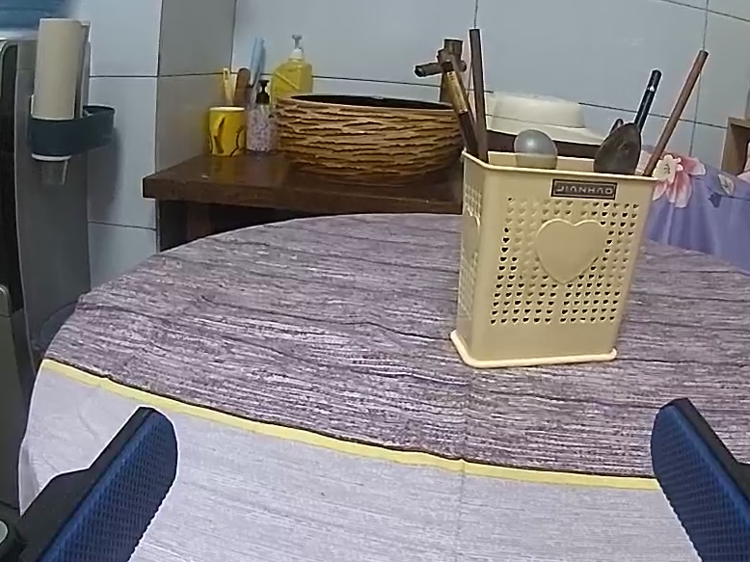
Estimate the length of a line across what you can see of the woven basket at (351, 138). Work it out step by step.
Physical size ≈ 14.7 cm
Opposite edges: (365, 180), (371, 97)
Apparent size = sqrt((371 - 365)^2 + (180 - 97)^2) = 83 px
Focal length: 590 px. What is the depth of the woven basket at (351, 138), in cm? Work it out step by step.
Distance = focal length * physical size / apparent size = 590 * 14.7 / 83 = 104.5 cm
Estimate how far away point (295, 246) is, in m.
0.684
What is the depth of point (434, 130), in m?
1.038
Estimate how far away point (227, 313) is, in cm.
49.0
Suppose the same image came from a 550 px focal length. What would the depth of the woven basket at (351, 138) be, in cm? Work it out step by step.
Distance = focal length * physical size / apparent size = 550 * 14.7 / 83 = 97.4 cm
